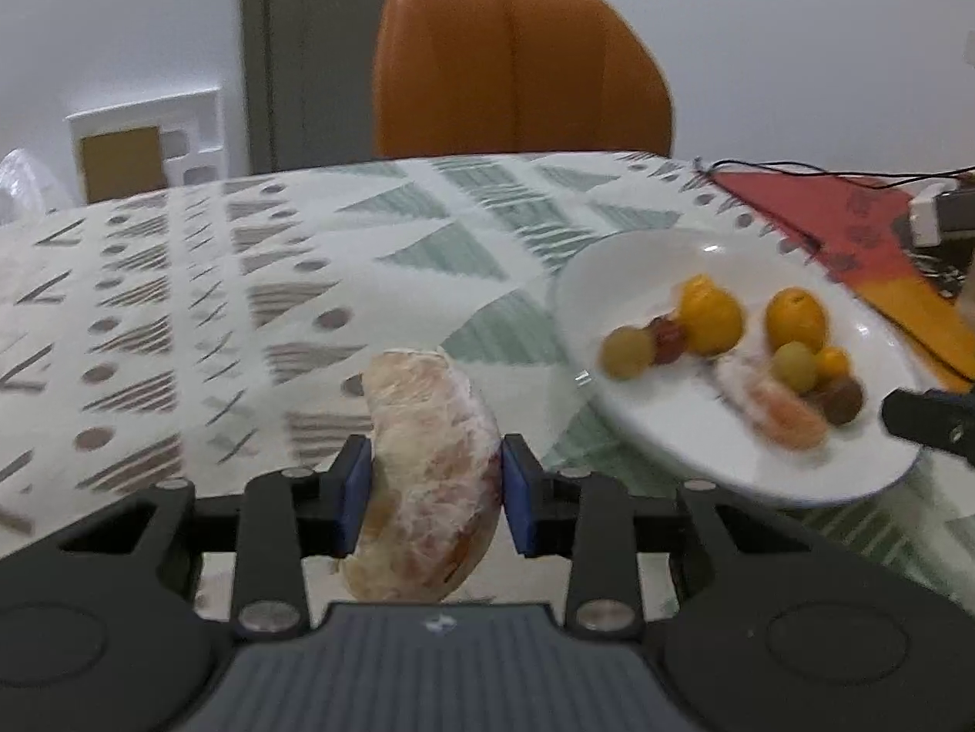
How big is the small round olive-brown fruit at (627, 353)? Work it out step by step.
Real span ≈ 2.5 cm
Edge pixels: (627, 326), (627, 379)
Span in the image = 379 − 326 = 53 px
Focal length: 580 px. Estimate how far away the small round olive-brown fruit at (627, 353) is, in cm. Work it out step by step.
Depth = focal length × real span ÷ span in the image = 580 × 2.5 ÷ 53 = 27.4 cm
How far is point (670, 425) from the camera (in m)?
0.241
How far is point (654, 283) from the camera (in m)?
0.310
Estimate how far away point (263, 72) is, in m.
1.446
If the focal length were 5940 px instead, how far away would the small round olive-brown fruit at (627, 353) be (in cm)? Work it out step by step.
Depth = focal length × real span ÷ span in the image = 5940 × 2.5 ÷ 53 = 280.2 cm
